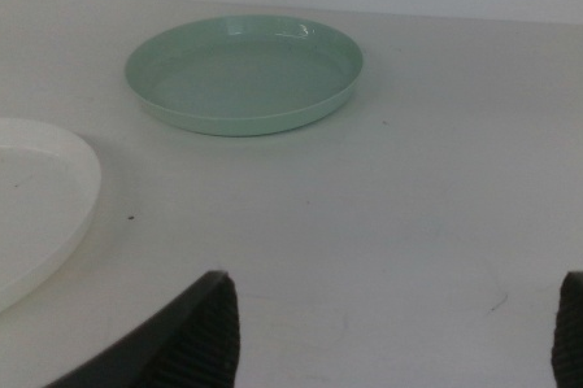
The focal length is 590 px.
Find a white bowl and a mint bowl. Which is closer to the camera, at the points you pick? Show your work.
White bowl: pixel (8, 206), depth ≈ 34.2 cm
Mint bowl: pixel (247, 74), depth ≈ 48.8 cm
Compare the depths: 34.2 < 48.8
Closer: white bowl
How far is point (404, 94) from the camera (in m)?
0.474
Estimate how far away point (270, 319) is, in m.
0.287
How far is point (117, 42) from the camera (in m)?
0.530
